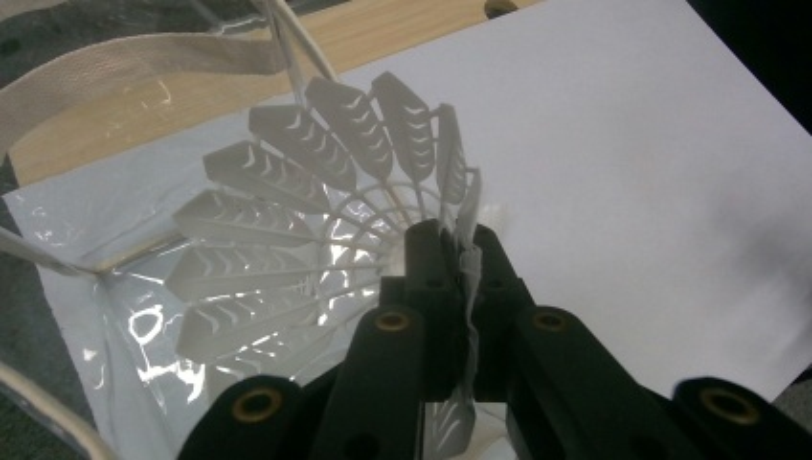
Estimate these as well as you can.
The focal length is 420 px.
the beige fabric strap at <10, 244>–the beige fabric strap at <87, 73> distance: 107 millimeters
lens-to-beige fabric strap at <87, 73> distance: 217 millimeters
